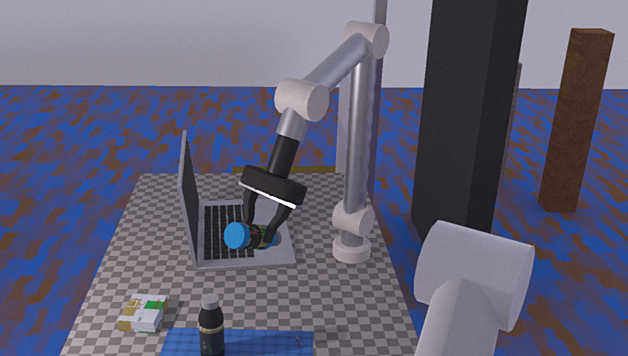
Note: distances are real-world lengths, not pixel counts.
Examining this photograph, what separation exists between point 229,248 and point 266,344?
1.094 ft

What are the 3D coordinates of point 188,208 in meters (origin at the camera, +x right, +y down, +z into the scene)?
(-0.269, 0.064, 1.338)

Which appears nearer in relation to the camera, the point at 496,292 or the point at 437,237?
the point at 496,292

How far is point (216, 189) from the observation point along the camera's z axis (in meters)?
1.74

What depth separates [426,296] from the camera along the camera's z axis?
50.9 cm

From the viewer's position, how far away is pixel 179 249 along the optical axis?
143.7 centimetres

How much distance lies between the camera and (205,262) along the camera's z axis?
1.37 m

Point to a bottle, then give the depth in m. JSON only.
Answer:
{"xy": [211, 326], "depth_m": 1.064}

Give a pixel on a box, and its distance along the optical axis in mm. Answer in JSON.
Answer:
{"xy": [143, 313], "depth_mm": 1172}

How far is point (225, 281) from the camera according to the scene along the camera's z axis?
1324mm

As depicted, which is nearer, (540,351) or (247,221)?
(247,221)

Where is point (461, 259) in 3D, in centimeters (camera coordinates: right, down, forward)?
(11.6, 6.4, 49.0)

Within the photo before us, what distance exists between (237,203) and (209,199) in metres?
0.09

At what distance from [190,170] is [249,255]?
0.903ft

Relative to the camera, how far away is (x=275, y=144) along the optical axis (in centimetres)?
109.4

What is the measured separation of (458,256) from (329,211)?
3.759 ft

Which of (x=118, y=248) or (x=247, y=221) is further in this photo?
(x=118, y=248)

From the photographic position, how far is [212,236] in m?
1.47

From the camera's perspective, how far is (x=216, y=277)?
52.57 inches

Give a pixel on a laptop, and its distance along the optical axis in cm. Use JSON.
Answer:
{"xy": [213, 224], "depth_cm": 152.4}
